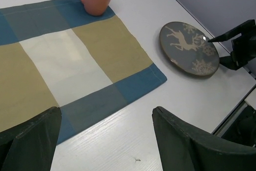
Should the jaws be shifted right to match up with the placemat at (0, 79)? nope
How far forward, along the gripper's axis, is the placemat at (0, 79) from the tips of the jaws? around 175 millimeters
